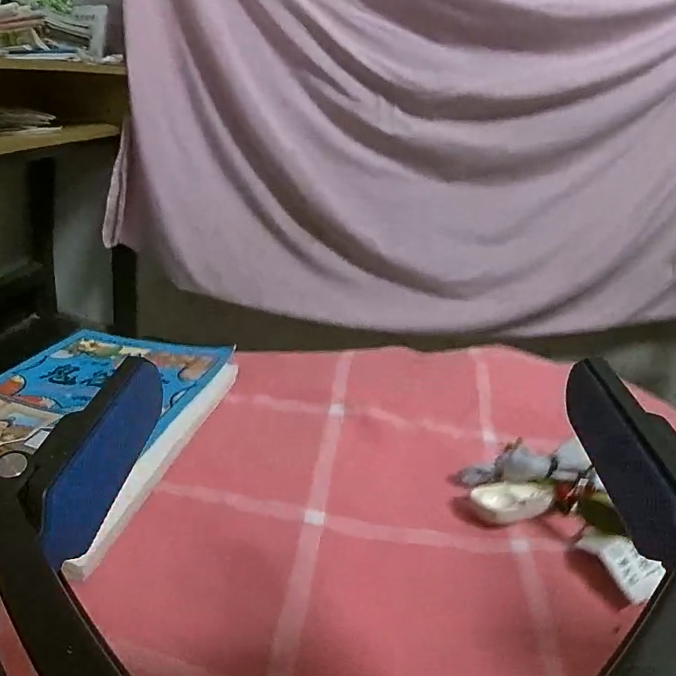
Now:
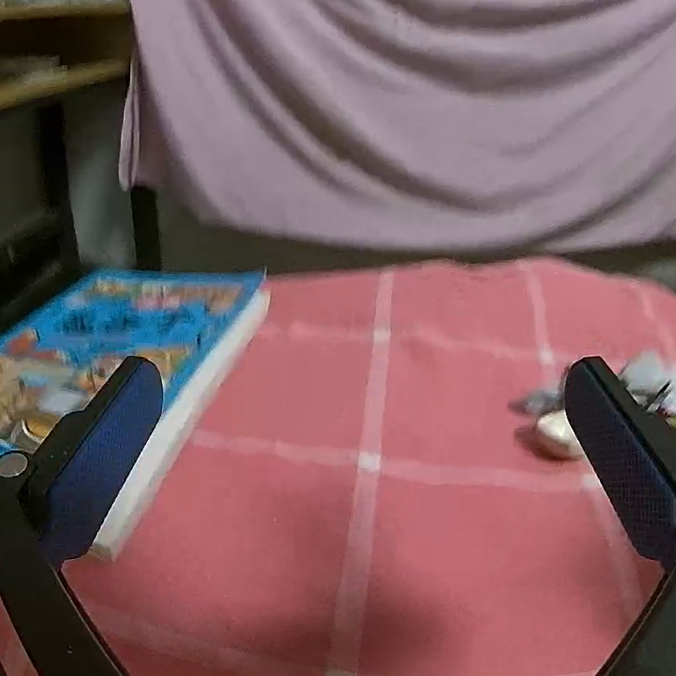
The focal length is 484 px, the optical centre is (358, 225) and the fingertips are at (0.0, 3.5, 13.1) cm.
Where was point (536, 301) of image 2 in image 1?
[483, 384]
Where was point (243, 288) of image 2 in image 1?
[214, 359]
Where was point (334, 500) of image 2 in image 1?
[281, 547]
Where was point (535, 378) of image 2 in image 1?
[475, 453]
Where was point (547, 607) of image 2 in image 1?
[469, 649]
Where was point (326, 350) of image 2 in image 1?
[284, 418]
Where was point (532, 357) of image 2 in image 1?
[474, 435]
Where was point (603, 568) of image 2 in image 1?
[525, 620]
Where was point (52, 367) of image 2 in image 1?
[37, 411]
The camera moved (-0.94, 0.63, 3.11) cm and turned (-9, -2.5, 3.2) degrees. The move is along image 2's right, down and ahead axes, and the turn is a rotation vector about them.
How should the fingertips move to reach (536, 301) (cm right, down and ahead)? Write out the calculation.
In image 1: (483, 384)
Lens distortion: small
Without the rotation = (483, 384) rotated by (9, 2.5, -3.2) degrees = (507, 297)
Shift in x = 507 - 536 = -29 px
Pixels from centre = 507 - 358 = 149 px
Depth = (focal length * move right - pixels from centre * move ahead) / shift = (484 * (-0.94) - 149 * 3.11) / (-29) = (-454.96 - 463.39) / (-29) = -918.35 / (-29) = 31.7 cm
Right of the camera: about 12.3 cm
Down from the camera: about 5.2 cm
Offset = (right, down, depth) - fingertips = (12.3, 5.2, 31.7) - (0.0, 3.5, 13.1) = (12.3, 1.7, 18.6) cm
Would the fingertips close on that exact spot? no
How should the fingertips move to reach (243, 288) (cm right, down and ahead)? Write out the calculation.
In image 1: (214, 359)
Lens distortion: small
Without the rotation = (214, 359) rotated by (9, 2.5, -3.2) degrees = (246, 286)
Shift in x = 246 - 243 = 3 px, too small to triangulate
Depth by eye: about 29.9 cm
Right of the camera: about -7.3 cm
Down from the camera: about 4.0 cm
Offset = (right, down, depth) - fingertips = (-7.3, 4.0, 29.9) - (0.0, 3.5, 13.1) = (-7.3, 0.5, 16.8) cm
Would the fingertips close on that exact spot? no
